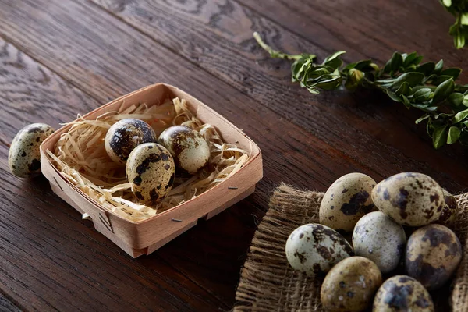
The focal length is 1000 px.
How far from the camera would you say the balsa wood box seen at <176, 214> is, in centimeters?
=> 52 cm
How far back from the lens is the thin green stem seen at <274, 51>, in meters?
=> 0.69 m
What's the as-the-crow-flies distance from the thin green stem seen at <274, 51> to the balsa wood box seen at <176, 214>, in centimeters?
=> 20 cm
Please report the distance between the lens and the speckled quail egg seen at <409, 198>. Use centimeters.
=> 49 cm
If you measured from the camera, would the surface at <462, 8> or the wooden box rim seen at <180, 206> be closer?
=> the wooden box rim seen at <180, 206>
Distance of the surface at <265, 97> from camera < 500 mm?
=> no
